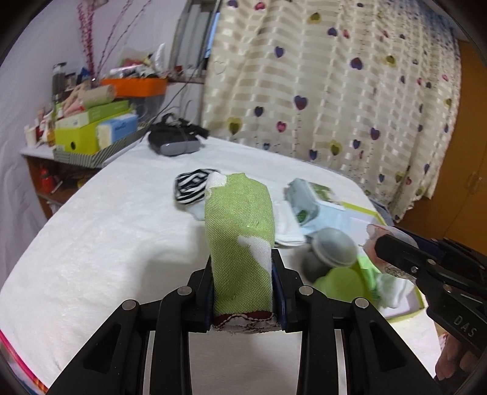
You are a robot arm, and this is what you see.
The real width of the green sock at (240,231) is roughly 0.033 m.
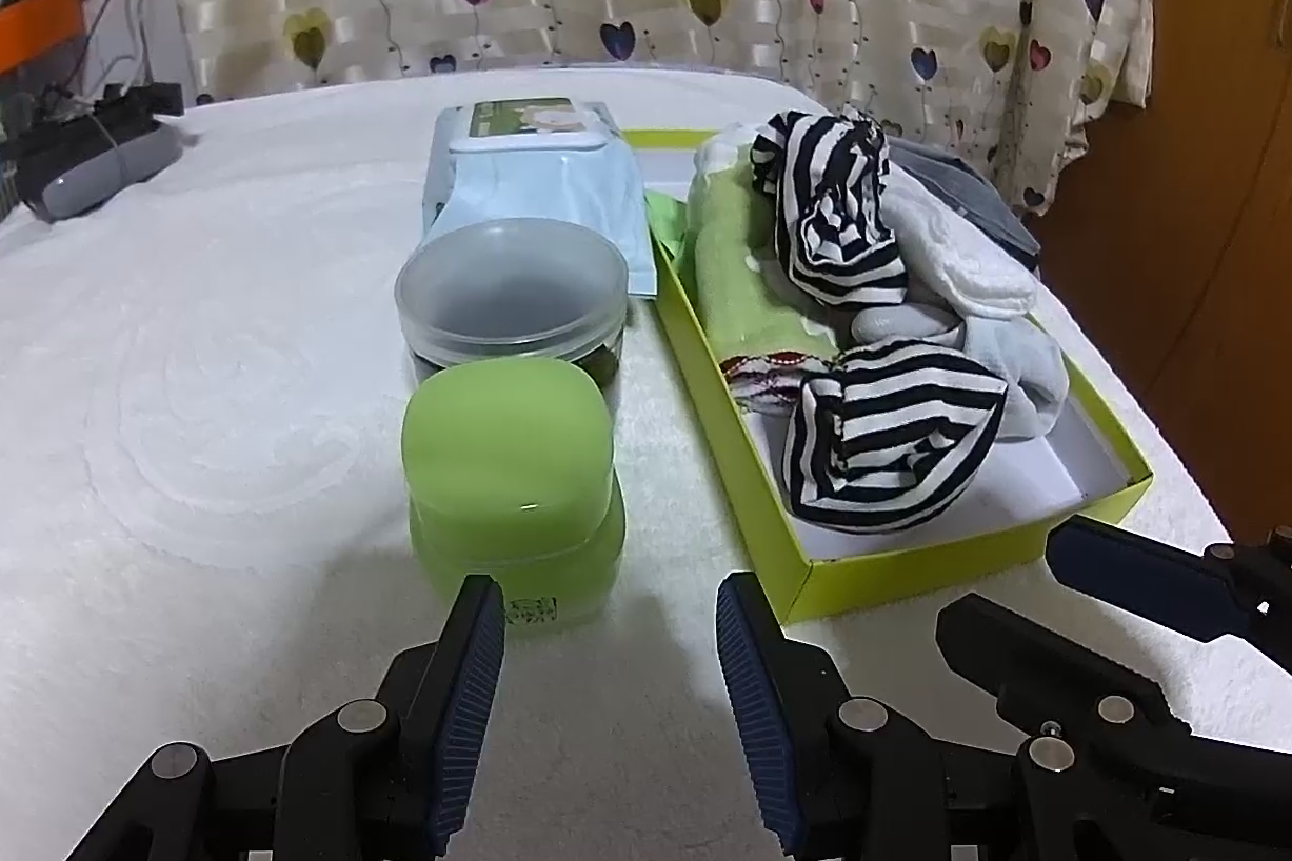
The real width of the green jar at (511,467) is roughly 0.046 m.
